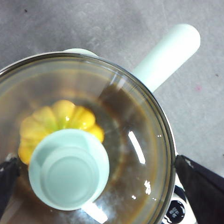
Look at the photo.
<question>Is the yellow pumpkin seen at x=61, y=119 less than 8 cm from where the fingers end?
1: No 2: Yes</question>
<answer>2: Yes</answer>
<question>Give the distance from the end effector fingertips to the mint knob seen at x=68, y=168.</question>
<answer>2.4 cm.</answer>
